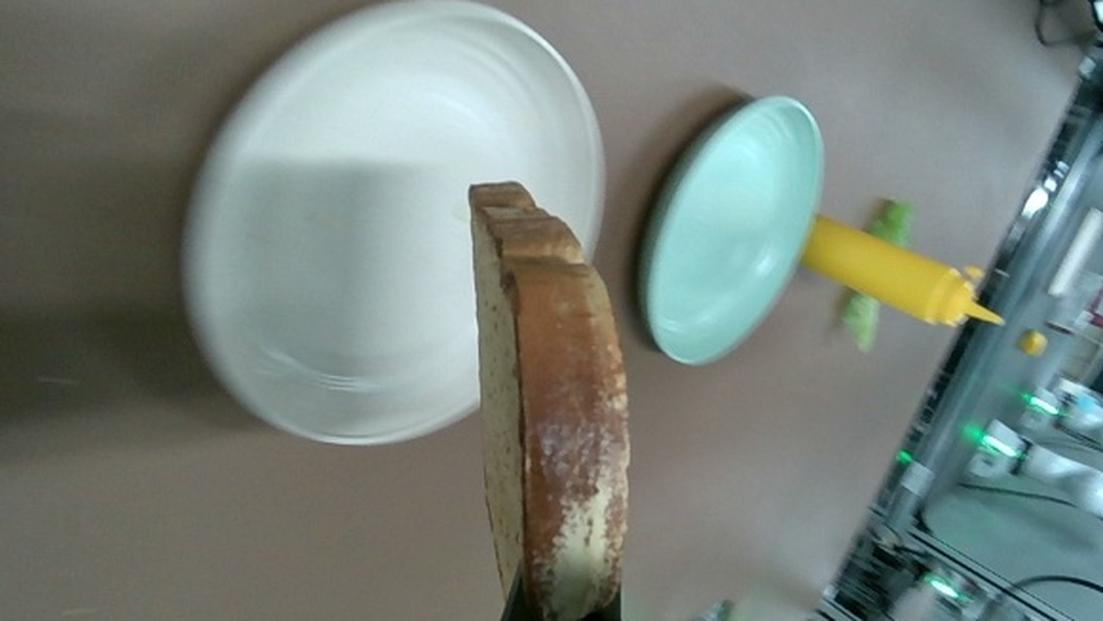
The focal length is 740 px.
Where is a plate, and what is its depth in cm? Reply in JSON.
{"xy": [331, 299], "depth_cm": 31.3}
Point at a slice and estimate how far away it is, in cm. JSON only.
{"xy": [555, 403], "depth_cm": 11.8}
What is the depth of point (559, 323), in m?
0.12
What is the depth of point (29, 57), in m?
0.21
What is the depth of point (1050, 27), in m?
0.99
